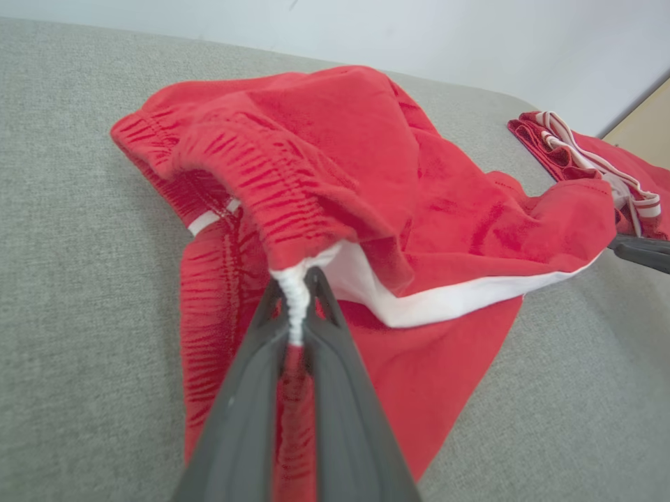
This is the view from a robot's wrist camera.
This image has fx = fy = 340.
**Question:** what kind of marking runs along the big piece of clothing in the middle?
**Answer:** it has a plain white stripe running along it.

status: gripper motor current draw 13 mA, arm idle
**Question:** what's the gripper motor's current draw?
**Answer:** the gripper motor is drawing 13 mA.

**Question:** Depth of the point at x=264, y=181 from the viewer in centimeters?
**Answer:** ~8.6 cm

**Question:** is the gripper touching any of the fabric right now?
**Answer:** yes, its jaws are closed on a bit of the cloth near the middle.

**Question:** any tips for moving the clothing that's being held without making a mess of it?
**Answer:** keep a firm pinch on the edge and lift slowly so the loose folds can hang down without bunching up.

